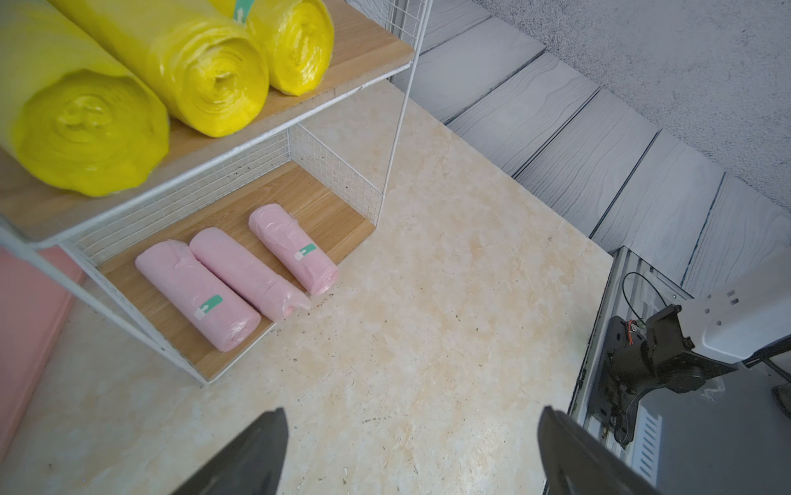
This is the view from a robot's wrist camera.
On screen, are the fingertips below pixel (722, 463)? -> No.
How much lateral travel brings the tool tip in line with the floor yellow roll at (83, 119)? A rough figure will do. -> 0.13 metres to the left.
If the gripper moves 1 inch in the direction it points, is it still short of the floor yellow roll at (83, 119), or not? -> Yes.
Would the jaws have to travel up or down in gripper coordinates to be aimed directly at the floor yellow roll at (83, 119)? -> Up.
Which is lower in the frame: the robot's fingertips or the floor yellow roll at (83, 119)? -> The robot's fingertips.
